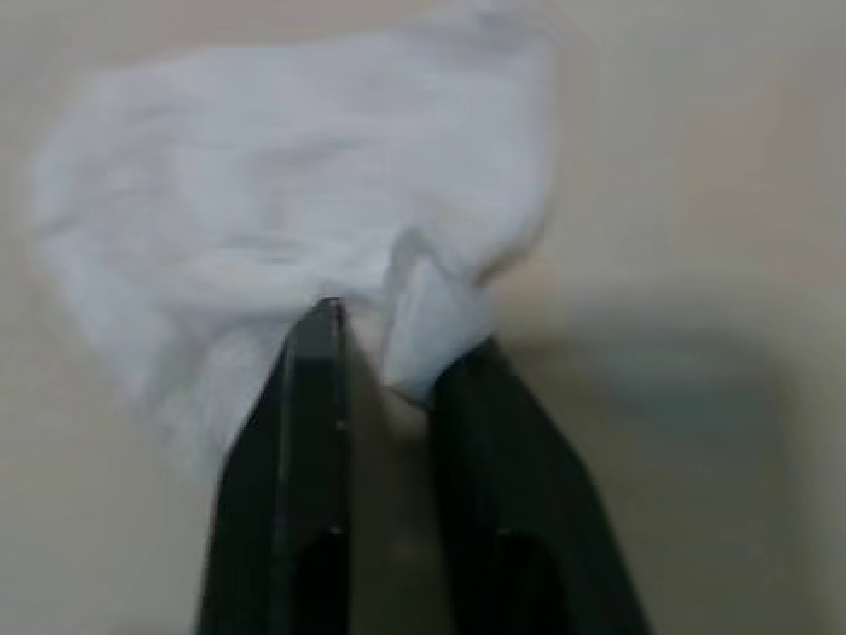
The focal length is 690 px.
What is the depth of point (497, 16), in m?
0.124
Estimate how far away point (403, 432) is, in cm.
8.8
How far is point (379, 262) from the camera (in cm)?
10.6
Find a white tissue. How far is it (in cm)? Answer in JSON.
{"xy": [220, 188], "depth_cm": 12.1}
